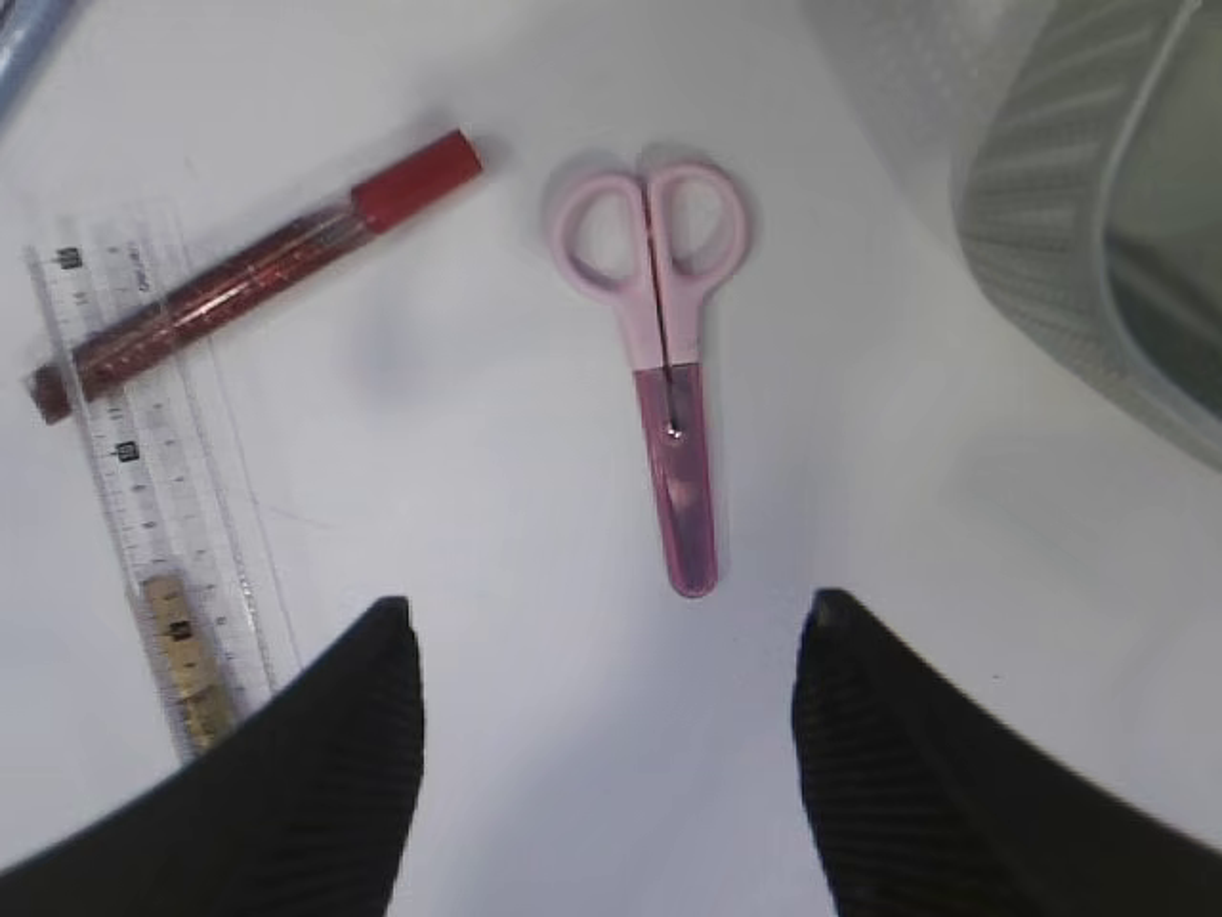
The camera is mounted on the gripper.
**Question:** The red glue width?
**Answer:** 1.5 cm

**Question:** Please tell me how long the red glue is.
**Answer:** 11.8 cm

